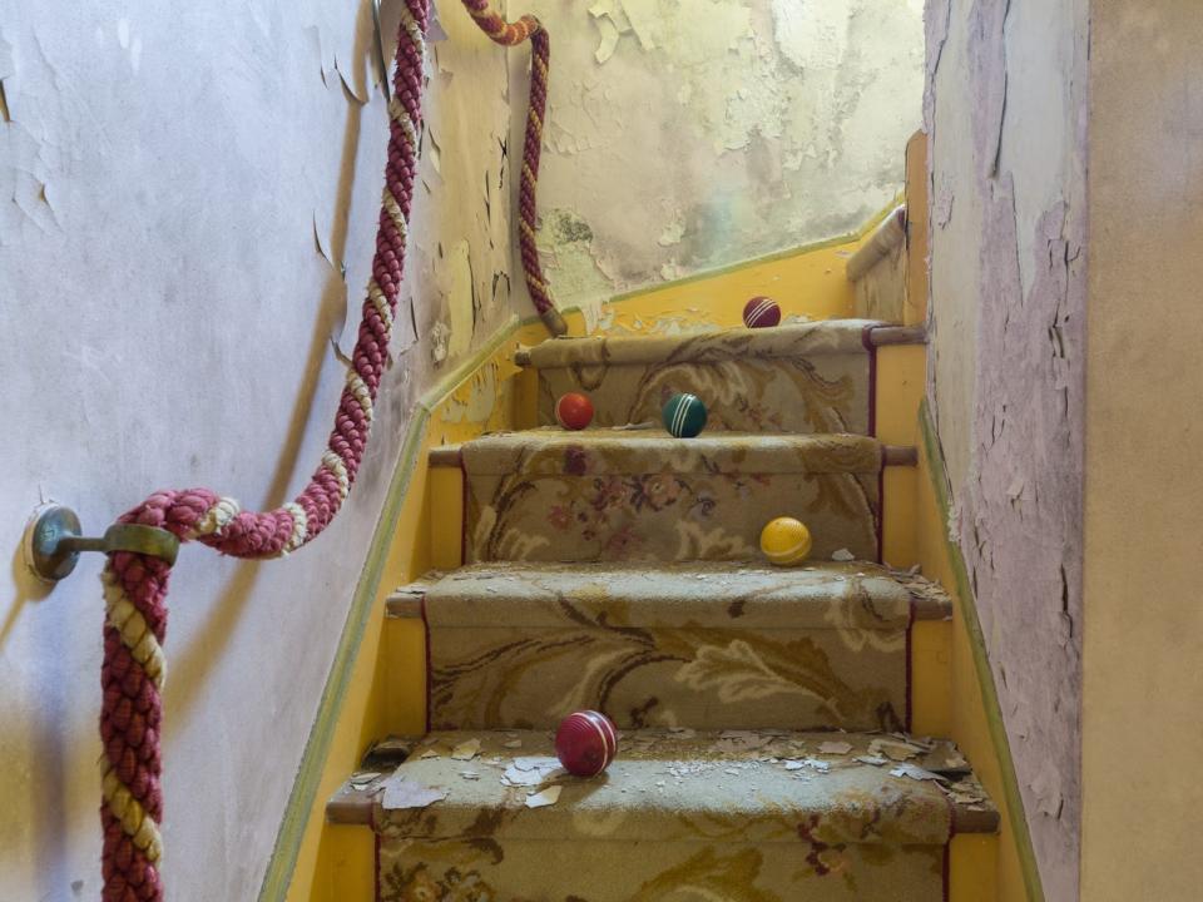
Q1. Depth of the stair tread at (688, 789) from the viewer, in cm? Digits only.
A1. 128

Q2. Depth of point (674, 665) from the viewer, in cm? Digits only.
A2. 145

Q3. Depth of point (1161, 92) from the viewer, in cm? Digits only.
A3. 99

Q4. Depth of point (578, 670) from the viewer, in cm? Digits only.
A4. 145

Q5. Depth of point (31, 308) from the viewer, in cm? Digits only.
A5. 86

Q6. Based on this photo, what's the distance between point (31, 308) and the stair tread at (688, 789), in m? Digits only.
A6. 0.85

